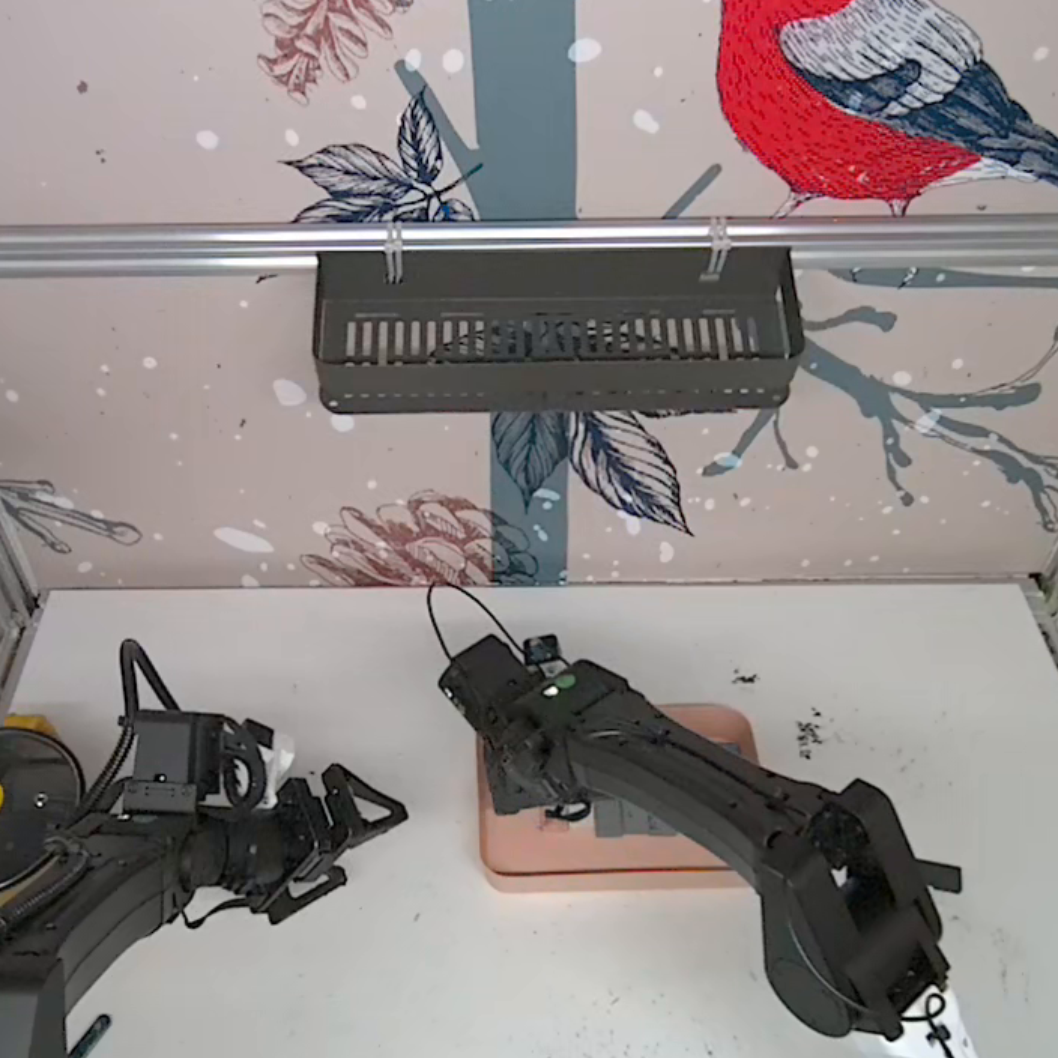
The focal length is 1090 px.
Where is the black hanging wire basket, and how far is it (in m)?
(438, 340), 1.076 m
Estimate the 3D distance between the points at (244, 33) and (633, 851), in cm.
75.5
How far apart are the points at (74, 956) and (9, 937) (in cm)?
4.1
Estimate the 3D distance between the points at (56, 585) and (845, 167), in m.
0.921
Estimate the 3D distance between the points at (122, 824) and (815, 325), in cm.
76.9
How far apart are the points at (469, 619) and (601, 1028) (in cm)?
36.5
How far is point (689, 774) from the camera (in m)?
0.685
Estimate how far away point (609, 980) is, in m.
0.934
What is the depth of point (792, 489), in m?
1.186
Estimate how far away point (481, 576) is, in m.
1.257
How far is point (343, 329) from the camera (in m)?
0.955
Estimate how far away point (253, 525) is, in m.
1.217
